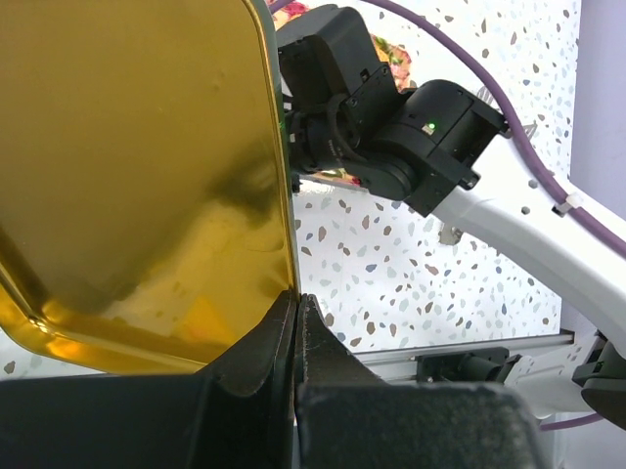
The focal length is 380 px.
Euclidean distance the surface at <223, 82> to the surface at <24, 120>	3.8 inches
camera-to-surface at <210, 284> distance	6.5 inches
the surface at <164, 344> depth (from camera)	7.7 inches
camera depth of the surface at <223, 82>	4.7 inches
the surface at <115, 53> to the surface at <164, 344> dist	5.4 inches
the surface at <212, 86> z-depth	4.8 inches
straight-line distance the surface at <210, 284> to the surface at <299, 352>	3.4 inches
sensor-to-surface at <24, 120> distance	6.1 inches
